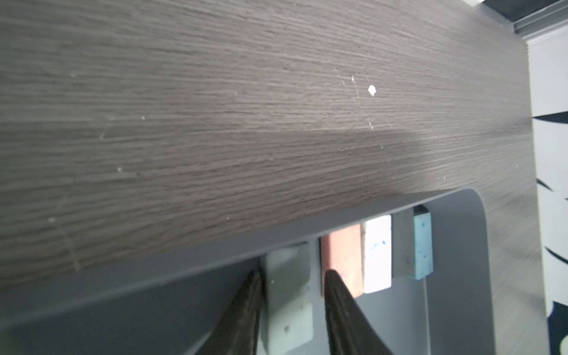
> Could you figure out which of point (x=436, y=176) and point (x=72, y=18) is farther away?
point (x=436, y=176)
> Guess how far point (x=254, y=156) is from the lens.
0.100 m
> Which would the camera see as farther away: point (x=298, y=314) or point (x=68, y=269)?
point (x=298, y=314)
